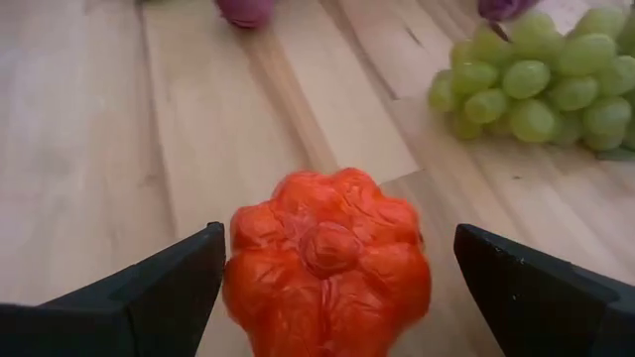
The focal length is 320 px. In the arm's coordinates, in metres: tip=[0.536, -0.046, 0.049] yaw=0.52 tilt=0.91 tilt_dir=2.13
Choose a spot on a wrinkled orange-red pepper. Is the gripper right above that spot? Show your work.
Wrinkled orange-red pepper: at (327, 260)
Spot straight below the gripper: (345, 235)
Error right in the picture: about -0.006 m
Error up in the picture: about -0.010 m
Picture right, in the arm's axes = (cos(yaw), sin(yaw)) = (cos(0.52), sin(0.52)) = (0.868, 0.497)
Picture up, in the arm's axes = (-sin(yaw), cos(yaw)) = (-0.497, 0.868)
Move = error right * picture right + error up * picture up = -0.006 * (0.868, 0.497) + (-0.010) * (-0.497, 0.868) = (0.000, -0.012) m
Goal = tip + move = (0.536, -0.046) + (0.000, -0.012) = (0.536, -0.058) m
Distance to move = sqrt(0.000^2 + (-0.012)^2) = 0.012 m
Lined up (within 0.02 m)? 0.012 < 0.02, so yes
